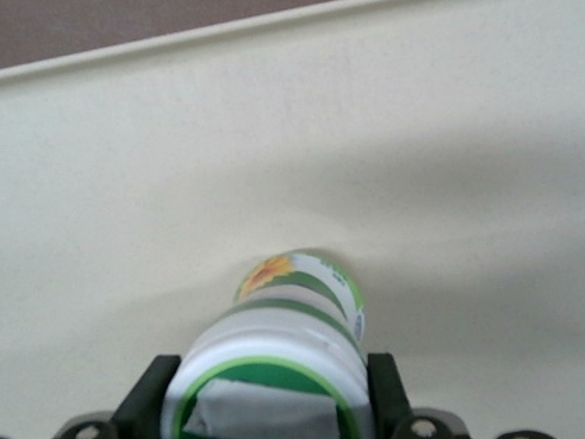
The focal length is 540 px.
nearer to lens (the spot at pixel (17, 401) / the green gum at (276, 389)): green gum at (276, 389)
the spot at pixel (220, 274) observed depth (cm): 22.1
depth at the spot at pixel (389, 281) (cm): 21.8
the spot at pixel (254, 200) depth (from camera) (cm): 21.3
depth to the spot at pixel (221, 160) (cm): 21.1
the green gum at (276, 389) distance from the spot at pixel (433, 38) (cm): 13.8
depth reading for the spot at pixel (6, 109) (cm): 21.1
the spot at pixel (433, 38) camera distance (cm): 19.6
